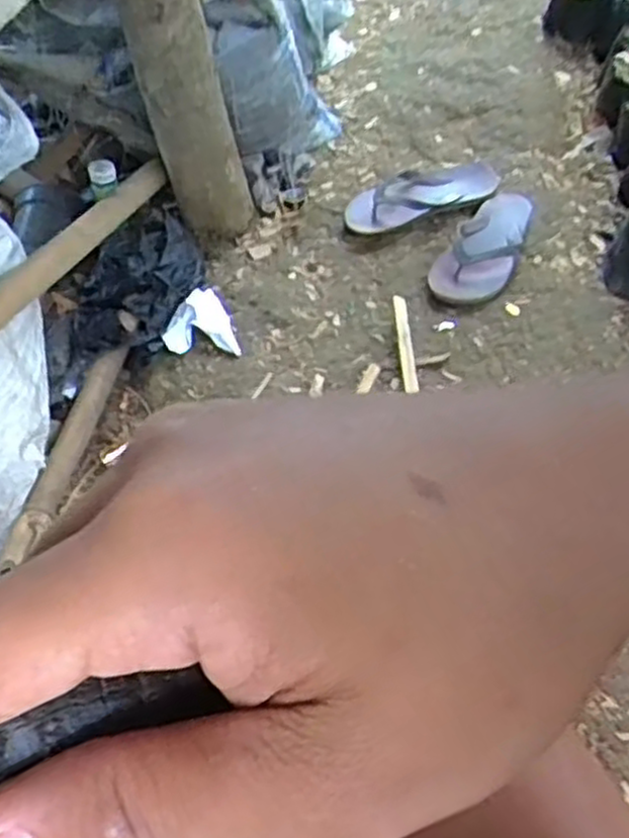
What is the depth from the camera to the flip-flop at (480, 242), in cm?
128.0
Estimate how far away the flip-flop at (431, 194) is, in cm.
137.7
